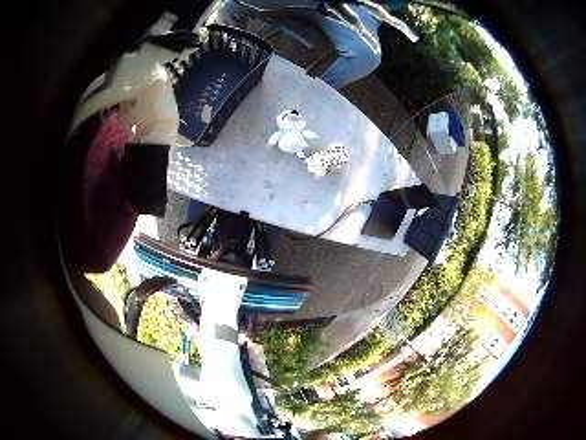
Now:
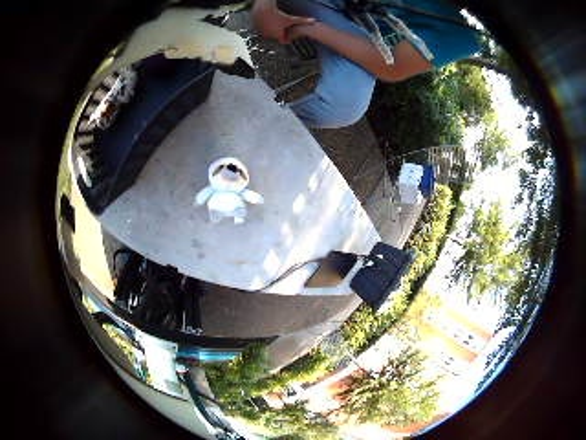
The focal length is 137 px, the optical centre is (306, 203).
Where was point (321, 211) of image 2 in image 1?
[363, 152]
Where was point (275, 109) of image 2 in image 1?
[310, 80]
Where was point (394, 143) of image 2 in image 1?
[416, 100]
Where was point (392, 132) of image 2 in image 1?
[411, 89]
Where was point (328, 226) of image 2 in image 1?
[373, 168]
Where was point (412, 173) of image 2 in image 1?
[439, 121]
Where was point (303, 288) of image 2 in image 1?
[360, 237]
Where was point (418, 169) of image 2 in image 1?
[443, 116]
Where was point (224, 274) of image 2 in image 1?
[290, 215]
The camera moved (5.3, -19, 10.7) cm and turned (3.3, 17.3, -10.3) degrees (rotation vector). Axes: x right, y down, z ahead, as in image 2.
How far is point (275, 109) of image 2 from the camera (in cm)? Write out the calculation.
Match in image 1: (310, 80)
Lens distortion: too large to triangulate
Depth ≈ 32.3 cm
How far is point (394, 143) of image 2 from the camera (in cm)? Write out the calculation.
Match in image 1: (416, 100)
Lens distortion: too large to triangulate
Depth ≈ 132.5 cm
